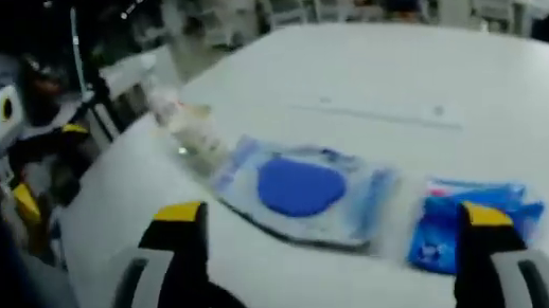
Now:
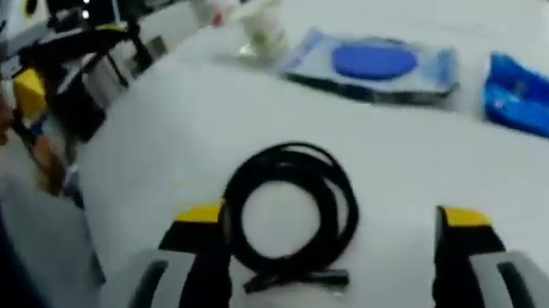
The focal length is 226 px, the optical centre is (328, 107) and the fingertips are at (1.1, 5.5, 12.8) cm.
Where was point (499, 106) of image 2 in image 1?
[429, 255]
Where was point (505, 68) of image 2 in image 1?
[442, 207]
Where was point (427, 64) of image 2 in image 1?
[357, 189]
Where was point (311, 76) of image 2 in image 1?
[233, 206]
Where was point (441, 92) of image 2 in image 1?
[358, 244]
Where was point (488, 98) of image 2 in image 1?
[417, 245]
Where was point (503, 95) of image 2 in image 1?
[437, 240]
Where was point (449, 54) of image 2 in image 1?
[385, 175]
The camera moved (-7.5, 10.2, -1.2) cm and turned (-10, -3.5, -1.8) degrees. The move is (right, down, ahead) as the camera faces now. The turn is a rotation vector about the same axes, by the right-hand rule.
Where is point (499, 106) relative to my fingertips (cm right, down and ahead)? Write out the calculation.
Match in image 1: (429, 255)
Lens distortion: too large to triangulate
Estimated depth ≈ 17.3 cm
Right of the camera ≈ 16.5 cm
Down from the camera ≈ -0.1 cm
From the fingertips = (right, down, depth) - fingertips = (16.5, -0.1, 17.3) - (1.1, 5.5, 12.8) = (15.4, -5.6, 4.5) cm
If I closed now, would that point be between the fingertips? no
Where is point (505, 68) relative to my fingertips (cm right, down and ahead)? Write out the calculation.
Match in image 1: (442, 207)
Lens distortion: too large to triangulate
Estimated depth ≈ 17.6 cm
Right of the camera ≈ 17.9 cm
Down from the camera ≈ -4.0 cm
From the fingertips = (right, down, depth) - fingertips = (17.9, -4.0, 17.6) - (1.1, 5.5, 12.8) = (16.8, -9.5, 4.8) cm
If I closed now, would that point be between the fingertips? no
